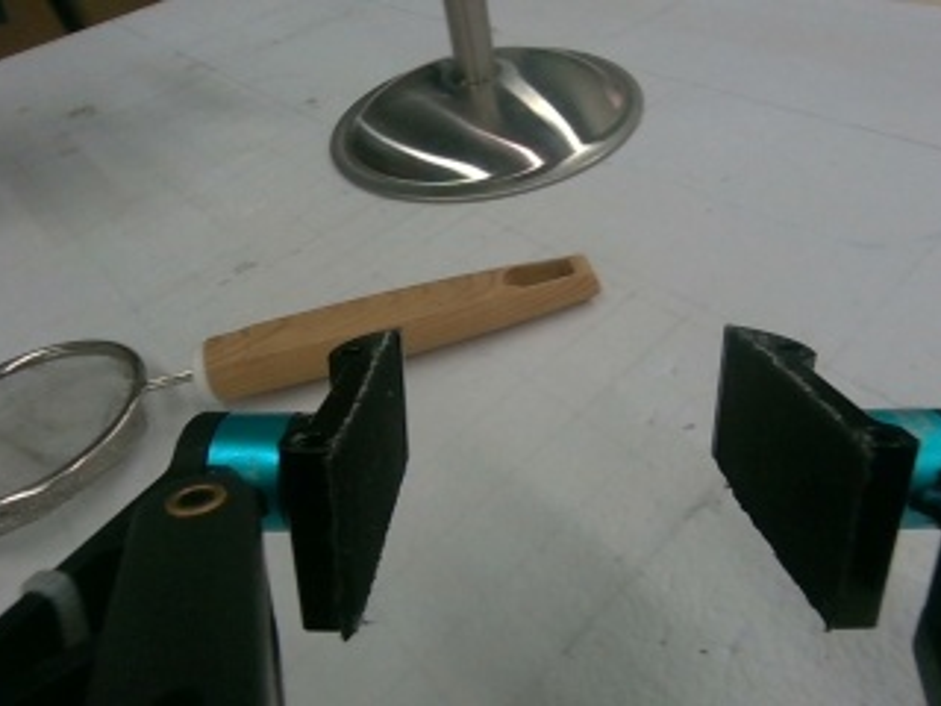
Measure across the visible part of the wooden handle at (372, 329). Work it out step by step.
Physical span ≈ 11.7 cm
Endpoints: (204, 373), (591, 273)
Span in the image = √((591 - 204)² + (373 - 273)²) = 400 px
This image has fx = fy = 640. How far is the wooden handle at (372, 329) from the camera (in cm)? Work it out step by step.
Distance = focal length · physical span / span in the image = 640 · 11.7 / 400 = 18.7 cm
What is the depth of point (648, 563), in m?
0.143
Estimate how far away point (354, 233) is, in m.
0.252
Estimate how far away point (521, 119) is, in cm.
27.9
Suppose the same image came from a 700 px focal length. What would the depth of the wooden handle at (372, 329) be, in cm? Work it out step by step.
Distance = focal length · physical span / span in the image = 700 · 11.7 / 400 = 20.5 cm
